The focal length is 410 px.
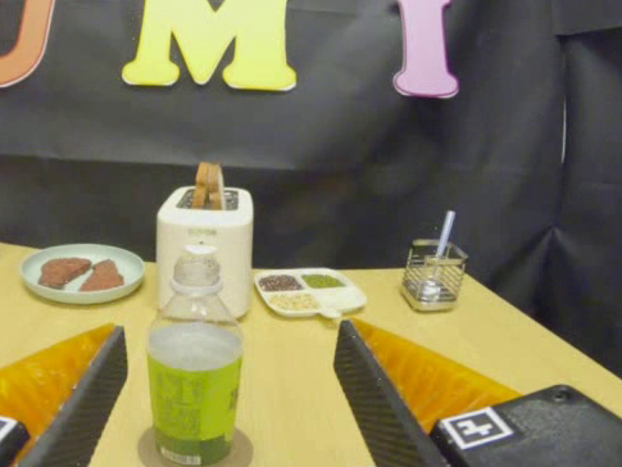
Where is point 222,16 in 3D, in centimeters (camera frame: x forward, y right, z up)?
(69.8, -16.1, 49.1)

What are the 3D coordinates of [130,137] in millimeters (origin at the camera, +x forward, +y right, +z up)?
(712, -342, 203)

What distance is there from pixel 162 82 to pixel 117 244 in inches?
14.97

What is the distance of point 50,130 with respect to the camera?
666 mm

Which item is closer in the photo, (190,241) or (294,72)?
(190,241)

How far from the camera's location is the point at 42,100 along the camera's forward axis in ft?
2.124

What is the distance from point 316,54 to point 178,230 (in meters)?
0.514

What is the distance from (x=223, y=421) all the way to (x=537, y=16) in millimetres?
1150

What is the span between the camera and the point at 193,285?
241mm

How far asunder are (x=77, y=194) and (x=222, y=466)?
2.144 ft

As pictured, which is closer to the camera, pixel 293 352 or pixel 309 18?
pixel 293 352

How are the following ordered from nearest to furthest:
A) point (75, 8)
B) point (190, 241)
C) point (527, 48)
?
point (190, 241) < point (75, 8) < point (527, 48)

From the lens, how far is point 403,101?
31.97 inches

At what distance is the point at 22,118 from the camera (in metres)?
0.644

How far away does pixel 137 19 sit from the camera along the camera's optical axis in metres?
0.661

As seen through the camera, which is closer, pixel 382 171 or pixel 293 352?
pixel 293 352

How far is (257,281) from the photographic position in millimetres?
667

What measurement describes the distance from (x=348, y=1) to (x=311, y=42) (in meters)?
0.146

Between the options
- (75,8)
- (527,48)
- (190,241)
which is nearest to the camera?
(190,241)

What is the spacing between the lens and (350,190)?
2.757 ft

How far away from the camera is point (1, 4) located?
56.3cm

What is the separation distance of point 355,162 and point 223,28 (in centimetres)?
40.8

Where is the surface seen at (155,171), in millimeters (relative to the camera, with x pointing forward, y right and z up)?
(736, -293, 131)
